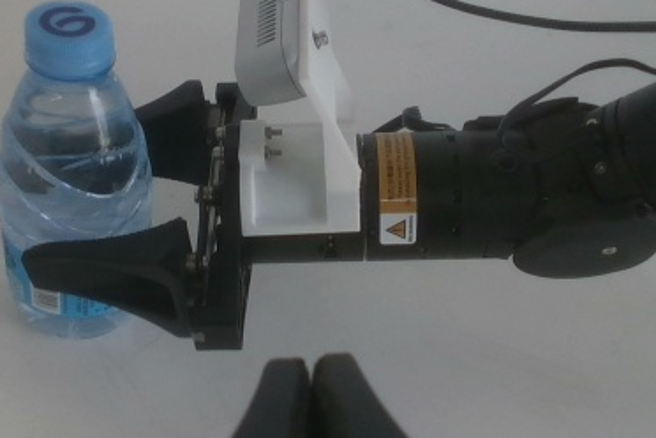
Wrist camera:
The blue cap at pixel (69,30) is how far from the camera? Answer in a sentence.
From where the picture was taken, the blue cap at pixel (69,30) is about 27.1 cm away.
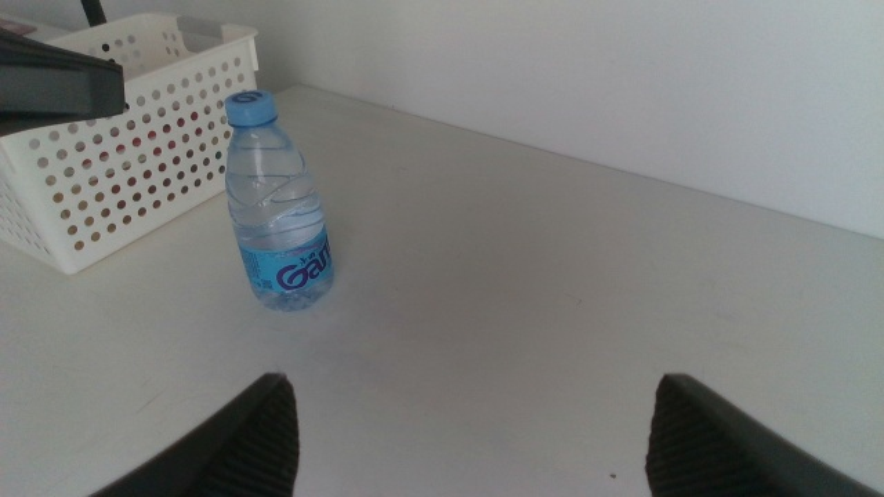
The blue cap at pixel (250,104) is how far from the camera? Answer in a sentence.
From where the picture was taken, the blue cap at pixel (250,104) is about 39.6 cm away.
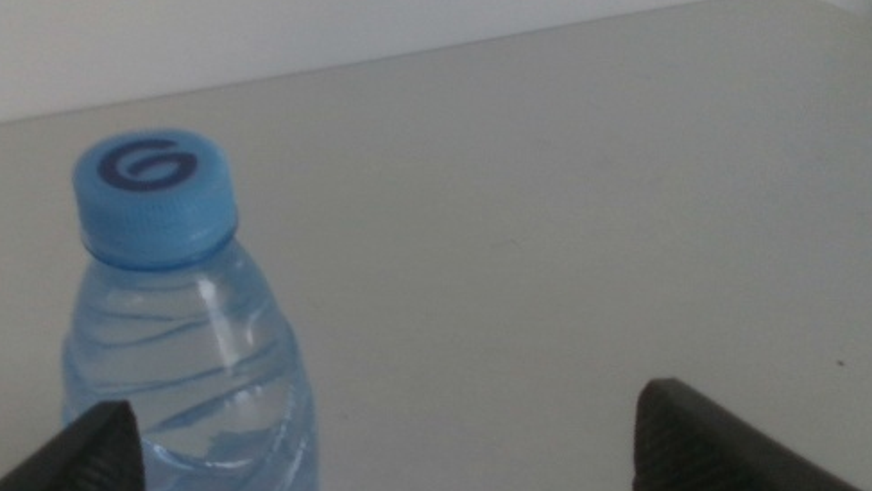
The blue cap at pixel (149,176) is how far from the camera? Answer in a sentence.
From where the picture was taken, the blue cap at pixel (149,176) is about 15.5 cm away.
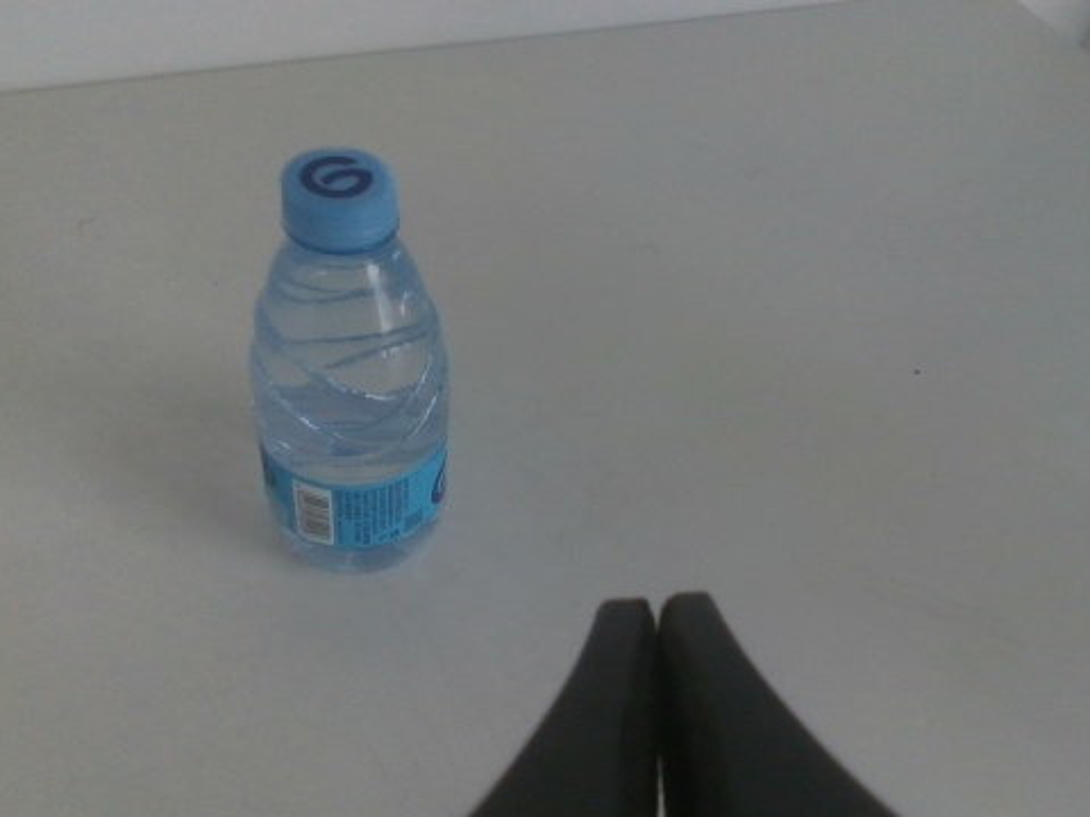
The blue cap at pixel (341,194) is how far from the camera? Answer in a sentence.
From where the picture was taken, the blue cap at pixel (341,194) is about 27.3 cm away.
